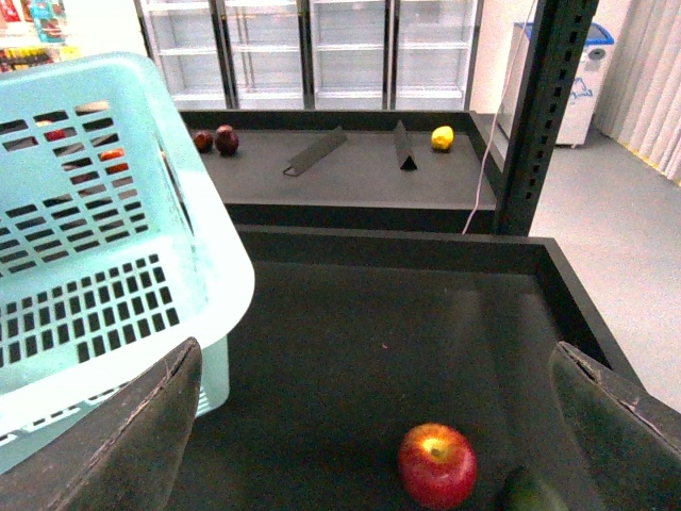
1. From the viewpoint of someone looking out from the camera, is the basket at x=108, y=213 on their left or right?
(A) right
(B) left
(B)
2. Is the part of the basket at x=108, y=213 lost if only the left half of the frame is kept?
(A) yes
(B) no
(B)
